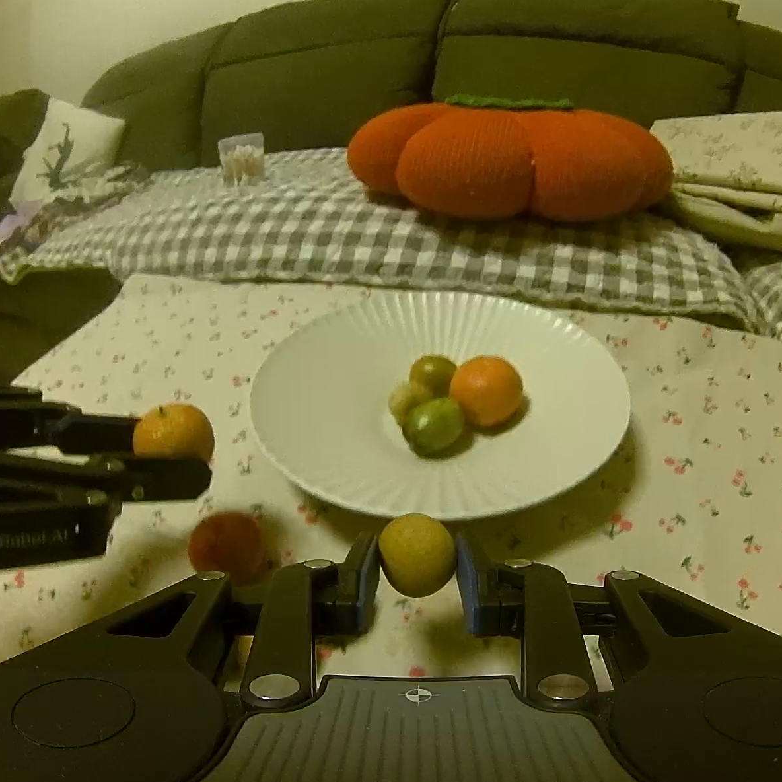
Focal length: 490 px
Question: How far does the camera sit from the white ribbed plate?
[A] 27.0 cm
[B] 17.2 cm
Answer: A

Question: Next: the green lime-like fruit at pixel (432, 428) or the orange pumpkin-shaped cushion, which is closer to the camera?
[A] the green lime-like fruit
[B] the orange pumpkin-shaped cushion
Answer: A

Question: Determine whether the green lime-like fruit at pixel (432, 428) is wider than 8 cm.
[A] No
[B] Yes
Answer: A

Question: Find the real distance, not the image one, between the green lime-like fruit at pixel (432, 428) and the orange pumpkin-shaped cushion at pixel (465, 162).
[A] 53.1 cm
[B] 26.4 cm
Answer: B

